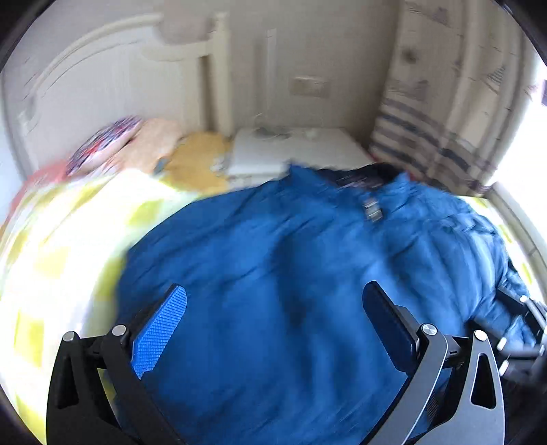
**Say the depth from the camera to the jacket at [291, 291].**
0.187 m

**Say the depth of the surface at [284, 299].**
0.181 m

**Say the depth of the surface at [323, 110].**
0.896 m

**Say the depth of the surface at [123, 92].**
0.684 m

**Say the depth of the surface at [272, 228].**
0.239 m

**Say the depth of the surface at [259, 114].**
0.899 m

